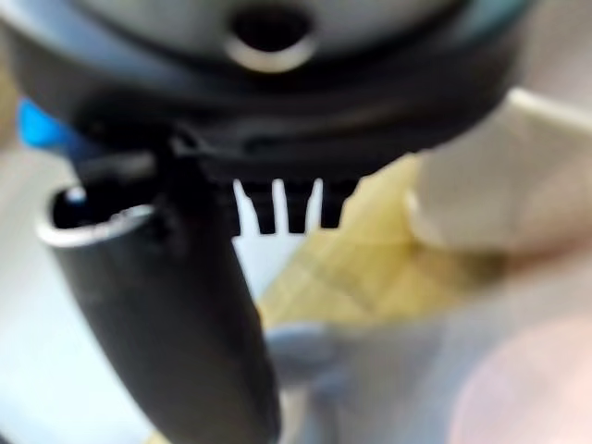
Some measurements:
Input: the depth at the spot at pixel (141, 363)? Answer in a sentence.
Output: Its depth is about 6.8 cm.
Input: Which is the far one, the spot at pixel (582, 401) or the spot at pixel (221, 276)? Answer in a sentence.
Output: The spot at pixel (582, 401) is the more distant one.
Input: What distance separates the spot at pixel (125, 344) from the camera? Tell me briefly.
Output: Approximately 6.5 cm.
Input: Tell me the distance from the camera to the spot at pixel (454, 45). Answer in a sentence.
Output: It's about 4.4 cm away.
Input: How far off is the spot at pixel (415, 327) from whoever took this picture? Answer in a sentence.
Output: That's 17.6 cm.
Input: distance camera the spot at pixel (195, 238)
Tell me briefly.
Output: Somewhere near 6.5 cm.
